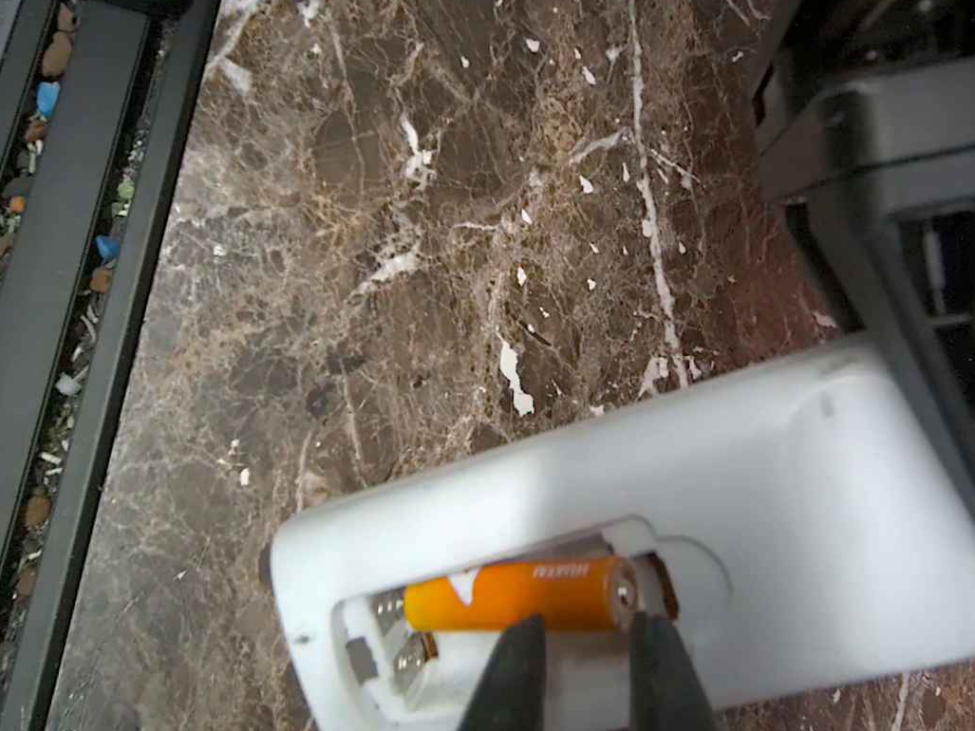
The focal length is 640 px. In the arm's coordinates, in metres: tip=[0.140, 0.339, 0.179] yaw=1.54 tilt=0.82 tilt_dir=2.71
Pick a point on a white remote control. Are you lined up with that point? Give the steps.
White remote control: at (765, 450)
Where the gripper would land if it went straight down: (561, 647)
Error right in the image ~ 0.024 m
Error up in the image ~ 0.027 m
Image right, in the arm's axes = (cos(yaw), sin(yaw)) = (cos(1.54), sin(1.54)) = (0.031, 1.000)
Image up, in the arm's axes = (-sin(yaw), cos(yaw)) = (-1.000, 0.031)
Move = error right * image right + error up * image up = 0.024 * (0.031, 1.000) + 0.027 * (-1.000, 0.031) = (-0.026, 0.025) m
New position = tip + move = (0.140, 0.339) + (-0.026, 0.025) = (0.114, 0.364) m
Distance to move = sqrt((-0.026)**2 + 0.025**2) = 0.036 m
Lined up (within 0.02 m)? 0.036 >= 0.02, so no
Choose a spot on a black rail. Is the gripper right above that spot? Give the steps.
Black rail: at (64, 241)
Where the gripper would land if it went straight down: (561, 647)
Error right in the image ~ -0.123 m
Error up in the image ~ 0.099 m
Image right, in the arm's axes = (cos(yaw), sin(yaw)) = (cos(1.54), sin(1.54)) = (0.031, 1.000)
Image up, in the arm's axes = (-sin(yaw), cos(yaw)) = (-1.000, 0.031)
Move = error right * image right + error up * image up = -0.123 * (0.031, 1.000) + 0.099 * (-1.000, 0.031) = (-0.103, -0.120) m
New position = tip + move = (0.140, 0.339) + (-0.103, -0.120) = (0.037, 0.219) m
Distance to move = sqrt((-0.103)**2 + (-0.120)**2) = 0.158 m
Lined up (within 0.02 m)? 0.158 >= 0.02, so no
